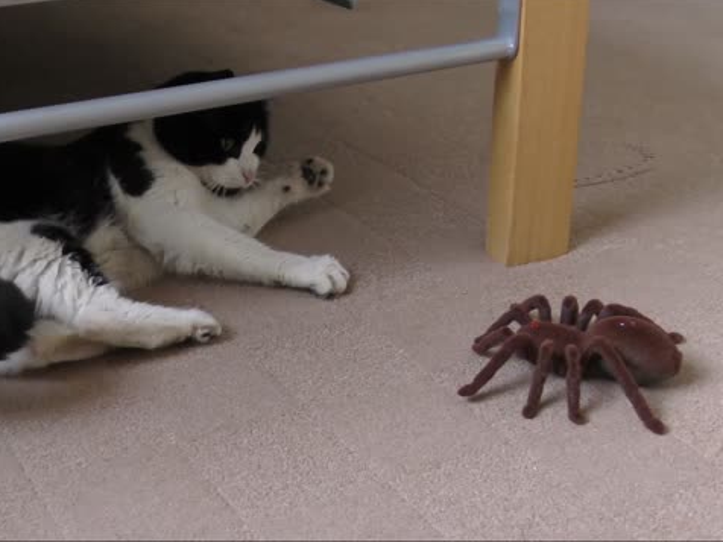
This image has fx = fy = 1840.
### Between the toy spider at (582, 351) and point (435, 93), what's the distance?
The distance of the toy spider at (582, 351) from point (435, 93) is about 0.80 metres.

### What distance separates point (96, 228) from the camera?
The camera's distance to point (96, 228) comes out to 1.77 metres.

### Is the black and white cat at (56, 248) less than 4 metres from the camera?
Yes.

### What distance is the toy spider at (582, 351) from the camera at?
From where the picture was taken, the toy spider at (582, 351) is about 1.55 metres away.

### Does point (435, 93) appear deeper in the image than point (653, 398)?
Yes.

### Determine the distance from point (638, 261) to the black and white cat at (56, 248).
From point (638, 261) to the black and white cat at (56, 248) it is 0.57 metres.

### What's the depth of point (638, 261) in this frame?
The distance from the camera to point (638, 261) is 1.79 metres.

